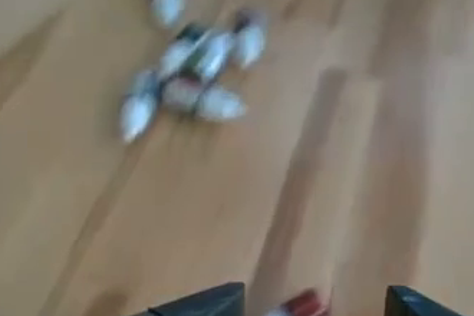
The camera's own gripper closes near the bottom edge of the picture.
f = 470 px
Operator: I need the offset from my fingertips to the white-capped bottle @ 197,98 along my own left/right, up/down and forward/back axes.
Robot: 6.1 centimeters to the left, 2.6 centimeters up and 20.1 centimeters forward.
